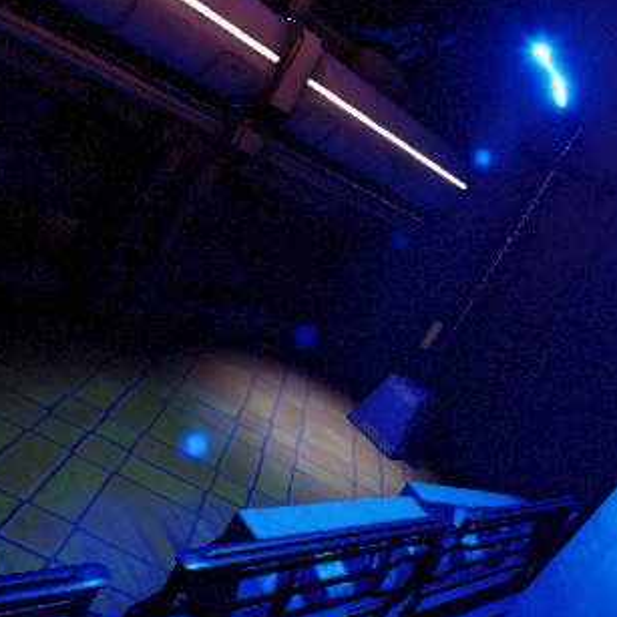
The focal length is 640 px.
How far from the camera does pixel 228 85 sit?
305 inches

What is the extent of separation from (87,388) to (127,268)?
226cm

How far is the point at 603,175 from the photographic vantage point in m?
9.76

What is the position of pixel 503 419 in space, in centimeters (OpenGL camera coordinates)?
(323, -179, -1040)

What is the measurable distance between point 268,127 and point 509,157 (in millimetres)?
4823

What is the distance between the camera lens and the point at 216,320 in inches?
427

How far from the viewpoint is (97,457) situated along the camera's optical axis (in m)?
6.42

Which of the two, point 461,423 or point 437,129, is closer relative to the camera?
point 461,423

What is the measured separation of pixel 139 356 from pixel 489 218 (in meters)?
6.24

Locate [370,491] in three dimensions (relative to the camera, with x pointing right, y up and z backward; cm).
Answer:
(87, -242, -867)

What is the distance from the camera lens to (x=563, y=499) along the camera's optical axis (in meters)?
7.00

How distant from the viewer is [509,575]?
7.69m

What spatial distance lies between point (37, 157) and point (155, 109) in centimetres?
155

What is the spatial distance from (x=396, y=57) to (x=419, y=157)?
1.80 m

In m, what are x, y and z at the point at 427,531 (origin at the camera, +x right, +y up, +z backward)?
(0.91, -1.66, -4.84)

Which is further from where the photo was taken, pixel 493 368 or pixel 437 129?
pixel 437 129

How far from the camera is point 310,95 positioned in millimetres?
8315

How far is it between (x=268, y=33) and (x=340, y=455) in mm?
5669

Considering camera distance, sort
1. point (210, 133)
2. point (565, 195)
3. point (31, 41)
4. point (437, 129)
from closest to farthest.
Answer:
point (31, 41) → point (210, 133) → point (565, 195) → point (437, 129)

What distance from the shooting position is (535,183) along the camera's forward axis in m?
10.5

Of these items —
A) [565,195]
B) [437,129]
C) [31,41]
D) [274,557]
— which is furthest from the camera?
[437,129]

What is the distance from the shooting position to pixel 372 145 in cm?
943

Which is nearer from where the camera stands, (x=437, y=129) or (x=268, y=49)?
(x=268, y=49)
